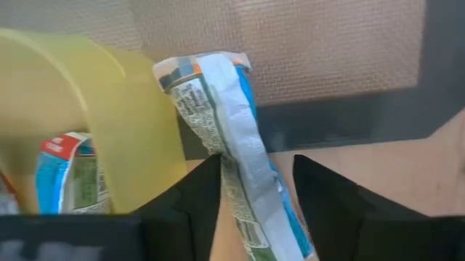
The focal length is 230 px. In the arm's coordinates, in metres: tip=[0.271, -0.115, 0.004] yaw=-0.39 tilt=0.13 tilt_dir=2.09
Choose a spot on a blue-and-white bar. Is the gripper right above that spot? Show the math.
Blue-and-white bar: at (232, 138)
Where the gripper would land: (255, 167)
Offset right in the image ≈ -0.010 m
Offset up in the image ≈ 0.019 m
Image right, in the arm's axes = (cos(yaw), sin(yaw)) = (cos(-0.39), sin(-0.39)) = (0.925, -0.380)
Image up, in the arm's axes = (-sin(yaw), cos(yaw)) = (0.380, 0.925)
Move = offset right × image right + offset up × image up = -0.010 × (0.925, -0.380) + 0.019 × (0.380, 0.925) = (-0.002, 0.021) m
Goal = tip + move = (0.271, -0.115) + (-0.002, 0.021) = (0.269, -0.094) m
Distance to move = √((-0.002)² + 0.021²) = 0.021 m
Lined up (within 0.02 m)? 0.021 ≥ 0.02, so no
